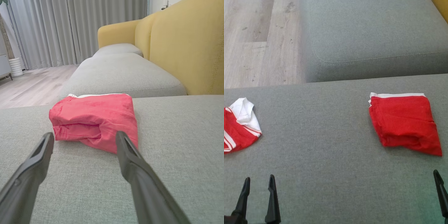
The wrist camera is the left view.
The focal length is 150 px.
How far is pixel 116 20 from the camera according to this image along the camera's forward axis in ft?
11.147

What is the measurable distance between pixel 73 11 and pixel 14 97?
8.127 ft

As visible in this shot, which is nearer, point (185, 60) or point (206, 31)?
point (206, 31)

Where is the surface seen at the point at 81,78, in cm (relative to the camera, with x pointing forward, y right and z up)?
(80.6, -16.3, 17.7)

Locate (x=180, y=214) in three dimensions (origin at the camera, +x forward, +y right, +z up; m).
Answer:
(0.058, 0.025, -0.038)

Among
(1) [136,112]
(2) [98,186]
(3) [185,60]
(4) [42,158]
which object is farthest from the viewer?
(3) [185,60]

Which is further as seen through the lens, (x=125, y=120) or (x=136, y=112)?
(x=136, y=112)

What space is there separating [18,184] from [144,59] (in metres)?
1.190

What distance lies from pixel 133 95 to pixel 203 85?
246 mm

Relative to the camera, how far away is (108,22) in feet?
11.173

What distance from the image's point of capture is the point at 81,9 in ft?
10.783

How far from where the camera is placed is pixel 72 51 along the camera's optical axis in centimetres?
361.9

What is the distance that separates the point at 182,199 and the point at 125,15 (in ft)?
12.444

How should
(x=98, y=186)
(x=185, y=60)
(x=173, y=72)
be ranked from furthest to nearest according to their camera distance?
(x=173, y=72), (x=185, y=60), (x=98, y=186)

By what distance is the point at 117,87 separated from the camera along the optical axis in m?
0.679

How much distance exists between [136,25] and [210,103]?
8.456ft

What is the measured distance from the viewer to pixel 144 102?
430 mm

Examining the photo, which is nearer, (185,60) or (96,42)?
(185,60)

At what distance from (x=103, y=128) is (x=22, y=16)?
14.014 feet

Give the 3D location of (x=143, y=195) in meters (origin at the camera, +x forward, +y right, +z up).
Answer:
(0.068, 0.014, -0.037)

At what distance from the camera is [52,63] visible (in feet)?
12.235

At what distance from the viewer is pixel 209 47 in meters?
0.587

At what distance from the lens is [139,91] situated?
66.7 cm
